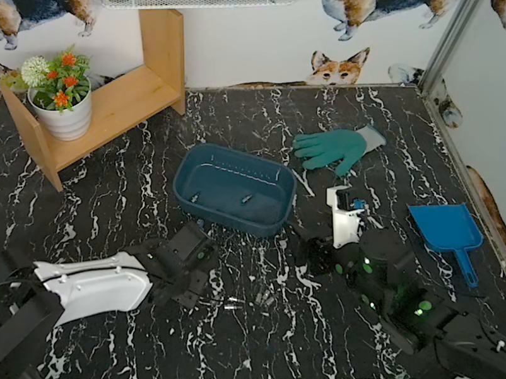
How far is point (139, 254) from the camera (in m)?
0.675
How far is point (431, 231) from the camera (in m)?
0.961
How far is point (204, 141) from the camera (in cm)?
113.9
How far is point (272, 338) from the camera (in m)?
0.845
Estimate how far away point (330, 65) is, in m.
1.236
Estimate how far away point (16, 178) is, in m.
1.072
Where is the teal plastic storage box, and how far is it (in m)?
(238, 191), 1.049 m
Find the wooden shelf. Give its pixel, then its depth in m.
(122, 104), 1.138 m
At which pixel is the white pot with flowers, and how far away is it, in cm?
(59, 91), 94.4 cm
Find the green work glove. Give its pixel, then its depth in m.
(318, 150), 1.098 m
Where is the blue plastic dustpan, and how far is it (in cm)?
(445, 227), 97.8 cm
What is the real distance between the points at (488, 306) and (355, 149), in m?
0.397
